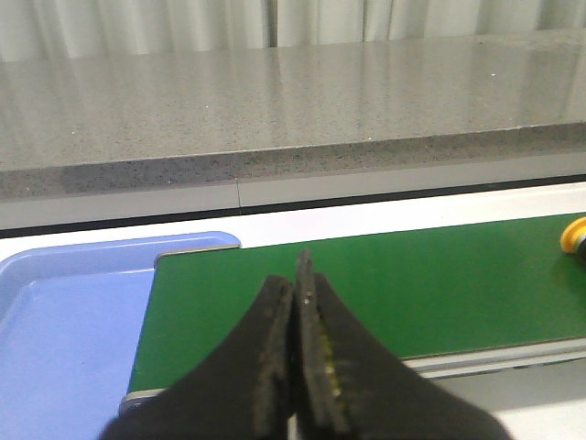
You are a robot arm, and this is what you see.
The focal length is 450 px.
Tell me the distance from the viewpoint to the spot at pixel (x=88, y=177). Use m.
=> 0.550m
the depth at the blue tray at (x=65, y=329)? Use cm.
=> 43.0cm
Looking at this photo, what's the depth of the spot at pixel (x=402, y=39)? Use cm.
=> 112.1cm
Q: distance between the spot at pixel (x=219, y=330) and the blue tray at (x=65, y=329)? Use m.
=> 0.188m
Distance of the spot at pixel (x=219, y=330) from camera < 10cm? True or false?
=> false
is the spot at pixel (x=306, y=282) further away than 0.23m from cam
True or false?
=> false
